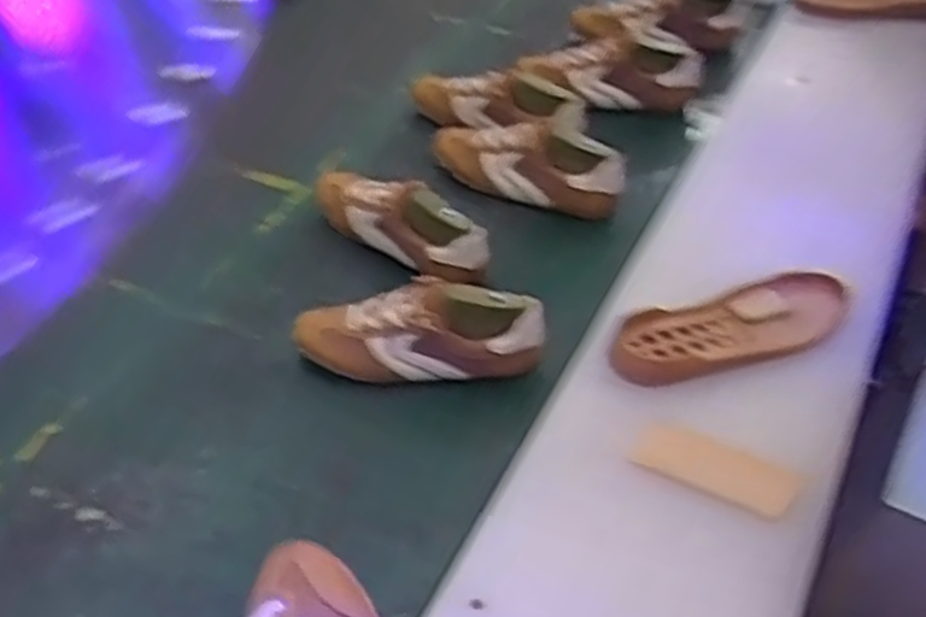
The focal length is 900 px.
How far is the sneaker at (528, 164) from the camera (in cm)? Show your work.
Edge pixels: (434, 136), (626, 182)
True size parallel to the image plane ≈ 24.7 cm
Size in pixels = √((626 - 434)² + (182 - 136)²) = 197 px
Depth = focal length · true size / size in pixels = 900 · 24.7 / 197 = 112.8 cm
